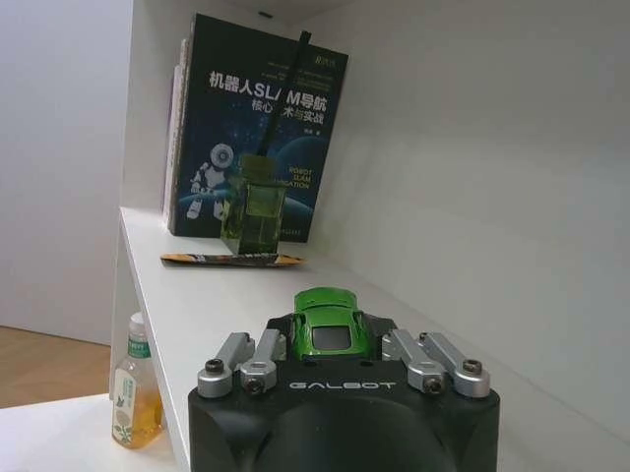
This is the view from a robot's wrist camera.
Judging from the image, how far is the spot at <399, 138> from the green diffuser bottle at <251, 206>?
17.3 centimeters
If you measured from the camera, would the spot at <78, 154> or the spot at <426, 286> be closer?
the spot at <426, 286>
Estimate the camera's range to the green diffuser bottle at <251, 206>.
42.3 centimeters
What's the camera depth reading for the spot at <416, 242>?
37.5 centimeters
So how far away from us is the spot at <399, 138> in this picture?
40.3 centimeters
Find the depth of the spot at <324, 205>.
52.8 centimeters
